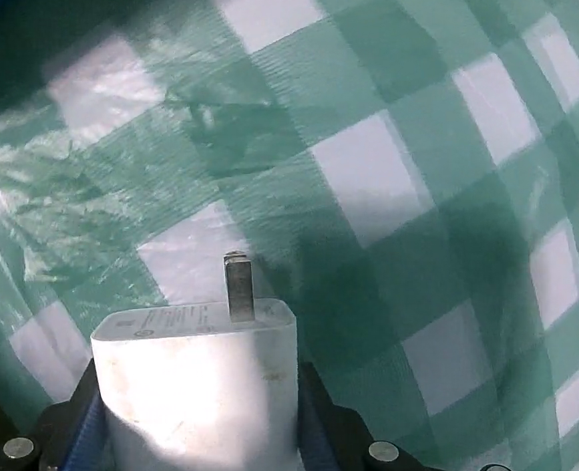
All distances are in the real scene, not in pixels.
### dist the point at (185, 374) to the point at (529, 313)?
Straight line: 13.0 cm.

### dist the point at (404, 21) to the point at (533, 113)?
Straight line: 6.0 cm.

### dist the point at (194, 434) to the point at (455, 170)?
Straight line: 11.2 cm.

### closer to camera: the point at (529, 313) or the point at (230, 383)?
The point at (230, 383) is nearer.

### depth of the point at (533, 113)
I'd say 13.4 cm.

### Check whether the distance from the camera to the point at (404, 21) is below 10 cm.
No

